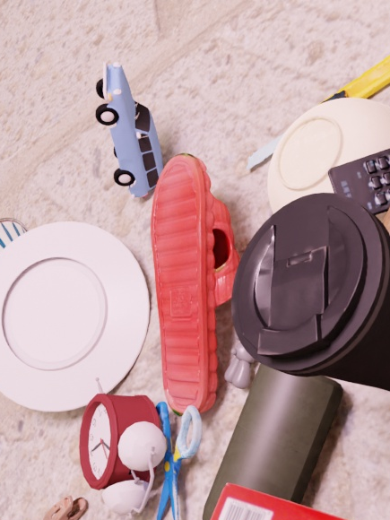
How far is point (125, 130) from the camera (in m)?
0.85
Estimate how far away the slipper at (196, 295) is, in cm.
77.8
